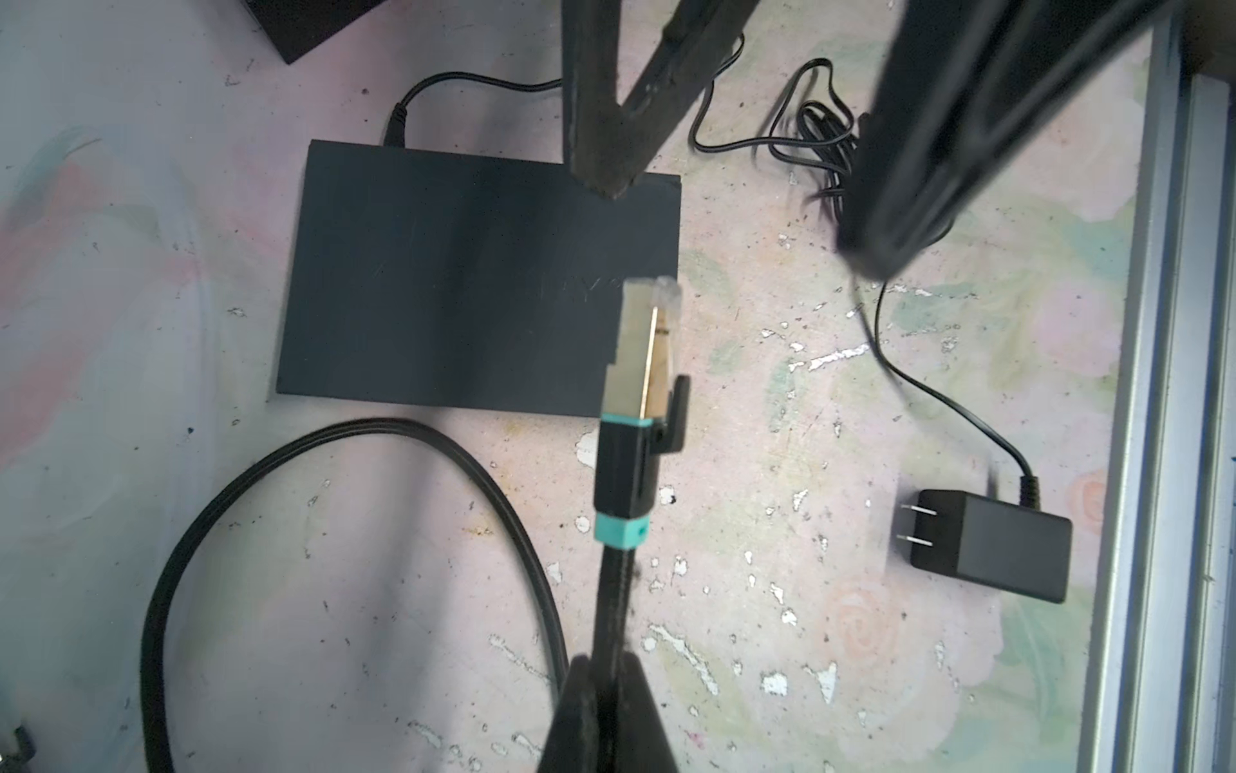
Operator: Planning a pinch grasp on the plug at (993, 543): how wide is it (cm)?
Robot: The plug at (993, 543): about 3.3 cm.
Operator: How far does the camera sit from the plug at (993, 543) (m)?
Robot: 0.179 m.
